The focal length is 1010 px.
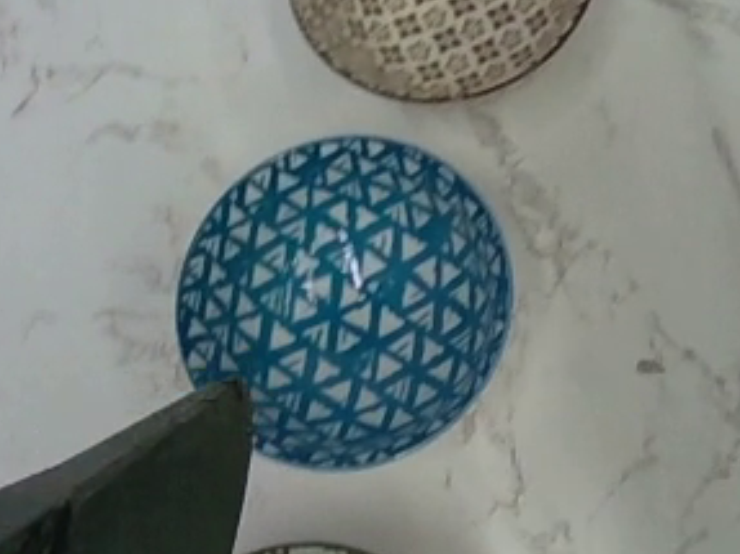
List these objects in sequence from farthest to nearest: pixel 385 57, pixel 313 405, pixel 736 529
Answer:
pixel 385 57 > pixel 313 405 > pixel 736 529

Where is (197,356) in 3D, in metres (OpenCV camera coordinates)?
(-0.058, 0.028, 0.364)

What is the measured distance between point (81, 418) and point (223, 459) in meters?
0.305

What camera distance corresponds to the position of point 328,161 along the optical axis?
0.373 m

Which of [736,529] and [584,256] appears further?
[584,256]

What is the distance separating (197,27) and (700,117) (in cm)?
22.2

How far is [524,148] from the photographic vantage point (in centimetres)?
40.9

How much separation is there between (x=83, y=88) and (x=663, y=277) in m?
0.265

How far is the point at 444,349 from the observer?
383 millimetres

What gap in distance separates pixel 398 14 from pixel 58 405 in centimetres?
21.1

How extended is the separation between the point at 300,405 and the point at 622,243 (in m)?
0.138

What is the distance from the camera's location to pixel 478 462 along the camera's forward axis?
384mm

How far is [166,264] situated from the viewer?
43.7cm

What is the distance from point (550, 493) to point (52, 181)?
25.0cm

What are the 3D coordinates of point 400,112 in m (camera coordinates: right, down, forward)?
(0.014, -0.069, 0.427)

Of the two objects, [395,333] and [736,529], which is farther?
[395,333]

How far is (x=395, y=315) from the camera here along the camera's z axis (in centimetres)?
39.8

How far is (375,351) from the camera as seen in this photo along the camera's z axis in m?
0.396

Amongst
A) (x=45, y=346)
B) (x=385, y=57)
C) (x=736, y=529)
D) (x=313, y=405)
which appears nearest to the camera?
(x=736, y=529)

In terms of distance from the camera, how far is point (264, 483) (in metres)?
0.404

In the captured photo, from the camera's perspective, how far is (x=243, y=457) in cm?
15.1

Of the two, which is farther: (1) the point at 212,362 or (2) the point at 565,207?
(2) the point at 565,207

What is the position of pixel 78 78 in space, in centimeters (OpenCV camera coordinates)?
(-12.5, -8.7, 47.0)
